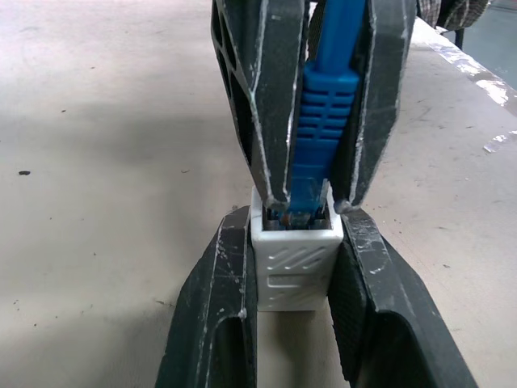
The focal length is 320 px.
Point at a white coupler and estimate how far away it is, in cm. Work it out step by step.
Location: (296, 258)
Edges: (254, 250), (337, 248)
Apparent size = √((337 - 254)² + (250 - 248)²) = 83 px
Actual size ≈ 1.9 cm
Distance from the camera = focal length × actual size / apparent size = 320 × 1.9 / 83 = 7.3 cm
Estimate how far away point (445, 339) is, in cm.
5.4
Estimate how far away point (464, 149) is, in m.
0.147
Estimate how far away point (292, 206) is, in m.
0.074
